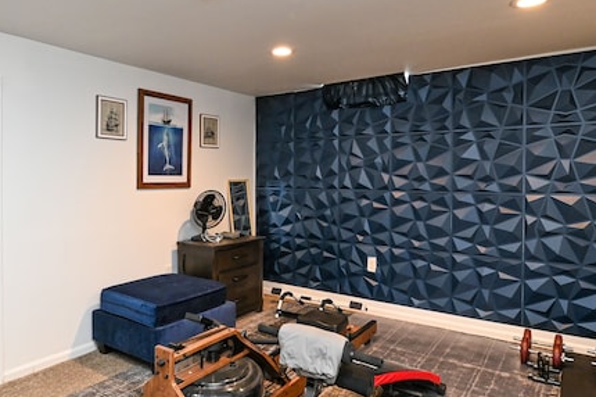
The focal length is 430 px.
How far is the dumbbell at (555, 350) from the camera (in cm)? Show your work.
Edges: (519, 349), (564, 349)
True span: about 33.2 cm
Span in pixels = 564 - 519 = 45 px
Depth = focal length * true span / span in pixels = 430 * 33.2 / 45 = 317.2 cm
